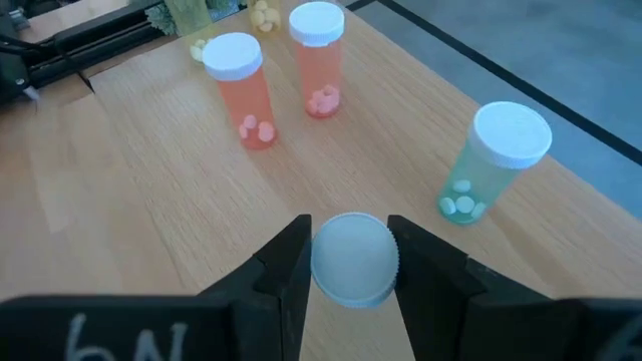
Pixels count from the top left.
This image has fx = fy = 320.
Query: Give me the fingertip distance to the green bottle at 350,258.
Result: Around 2.0cm
